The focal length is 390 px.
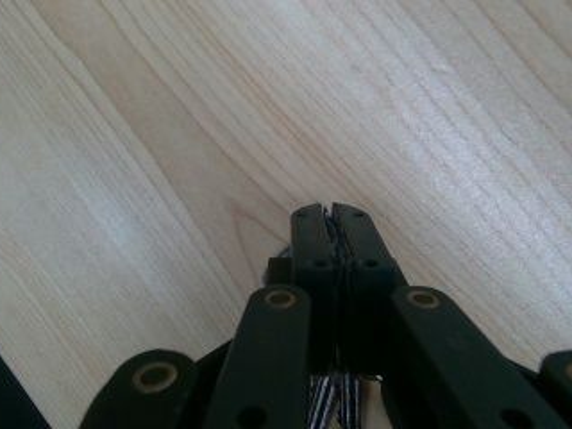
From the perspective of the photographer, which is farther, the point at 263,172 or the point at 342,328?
the point at 263,172

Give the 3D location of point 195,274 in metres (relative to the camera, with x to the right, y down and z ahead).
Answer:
(-0.029, 0.019, 0.126)

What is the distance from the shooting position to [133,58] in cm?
12.8

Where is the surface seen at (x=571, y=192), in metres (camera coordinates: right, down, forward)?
(0.080, -0.006, 0.106)

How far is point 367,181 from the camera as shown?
0.116m

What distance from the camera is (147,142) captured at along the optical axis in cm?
12.8

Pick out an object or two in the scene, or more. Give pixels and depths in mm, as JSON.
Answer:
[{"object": "keys", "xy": [333, 397], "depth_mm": 94}]

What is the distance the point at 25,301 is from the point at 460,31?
0.546 ft

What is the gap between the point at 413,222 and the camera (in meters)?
0.114

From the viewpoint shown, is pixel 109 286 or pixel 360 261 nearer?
pixel 360 261

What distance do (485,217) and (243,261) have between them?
0.073m

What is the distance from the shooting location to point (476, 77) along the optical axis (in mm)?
110

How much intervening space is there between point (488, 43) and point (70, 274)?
0.496 ft

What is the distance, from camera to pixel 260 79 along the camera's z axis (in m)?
0.121

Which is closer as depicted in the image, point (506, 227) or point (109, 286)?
point (506, 227)

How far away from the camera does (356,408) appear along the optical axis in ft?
0.306

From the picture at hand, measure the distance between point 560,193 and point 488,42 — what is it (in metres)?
0.048

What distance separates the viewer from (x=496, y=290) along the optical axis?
0.362 ft
